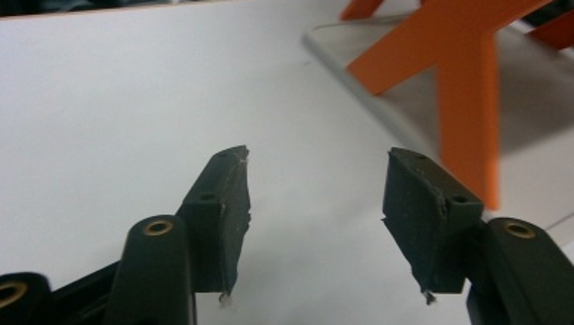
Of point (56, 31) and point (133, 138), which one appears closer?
point (133, 138)

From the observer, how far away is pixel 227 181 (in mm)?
84

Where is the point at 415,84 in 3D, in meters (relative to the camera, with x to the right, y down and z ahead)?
(0.102, -0.062, 0.251)

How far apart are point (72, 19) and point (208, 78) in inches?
6.26

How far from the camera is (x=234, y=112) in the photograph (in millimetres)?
225

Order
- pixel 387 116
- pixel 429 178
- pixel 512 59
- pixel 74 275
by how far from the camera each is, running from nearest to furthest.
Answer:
pixel 429 178, pixel 74 275, pixel 387 116, pixel 512 59

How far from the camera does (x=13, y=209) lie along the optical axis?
6.36 inches

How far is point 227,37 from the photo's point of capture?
0.967ft

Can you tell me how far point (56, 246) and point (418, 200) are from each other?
16.1cm

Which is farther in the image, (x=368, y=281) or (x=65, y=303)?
(x=368, y=281)

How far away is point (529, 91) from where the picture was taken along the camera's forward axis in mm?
264

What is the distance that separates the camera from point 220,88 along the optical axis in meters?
0.242

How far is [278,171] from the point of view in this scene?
192 millimetres

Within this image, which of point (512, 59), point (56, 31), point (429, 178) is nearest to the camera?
point (429, 178)

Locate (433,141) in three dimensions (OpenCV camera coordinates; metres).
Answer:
(0.095, -0.013, 0.205)

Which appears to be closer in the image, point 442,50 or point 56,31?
point 442,50

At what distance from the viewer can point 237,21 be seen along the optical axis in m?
0.319

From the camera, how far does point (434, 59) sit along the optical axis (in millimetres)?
177

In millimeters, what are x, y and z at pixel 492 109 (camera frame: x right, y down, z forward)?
(103, -27, 159)

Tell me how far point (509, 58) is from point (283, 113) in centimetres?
23.9

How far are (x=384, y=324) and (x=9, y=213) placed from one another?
0.189 metres

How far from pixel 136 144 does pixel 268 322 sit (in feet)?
0.432

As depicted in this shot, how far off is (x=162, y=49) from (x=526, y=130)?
29.3 cm
